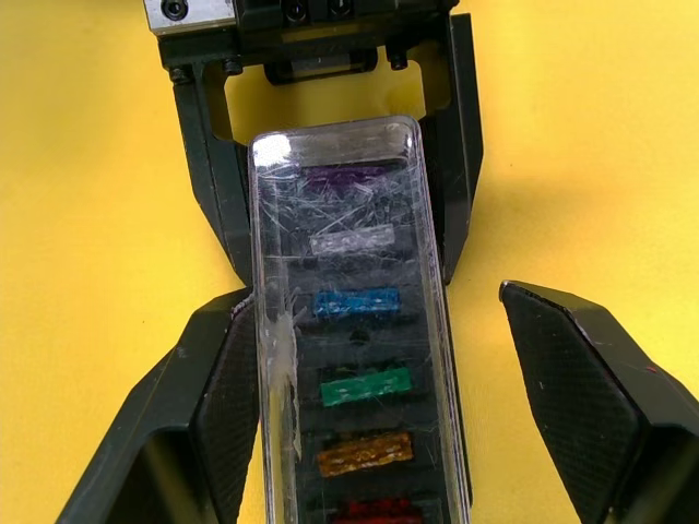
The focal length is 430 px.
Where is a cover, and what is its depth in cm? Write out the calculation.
Pixel: (350, 317)
Edges: (258, 330), (445, 319)
Size in pixels = sqrt((445 - 258)**2 + (330 - 319)**2) = 187 px
Actual size ~ 4.2 cm
Depth = focal length * actual size / size in pixels = 430 * 4.2 / 187 = 9.7 cm
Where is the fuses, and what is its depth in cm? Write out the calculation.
Pixel: (367, 385)
Edges: (257, 331), (446, 319)
Size in pixels = sqrt((446 - 257)**2 + (331 - 319)**2) = 189 px
Actual size ~ 4.2 cm
Depth = focal length * actual size / size in pixels = 430 * 4.2 / 189 = 9.6 cm
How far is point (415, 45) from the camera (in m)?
0.126
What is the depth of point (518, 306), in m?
0.097
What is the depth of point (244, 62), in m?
0.120
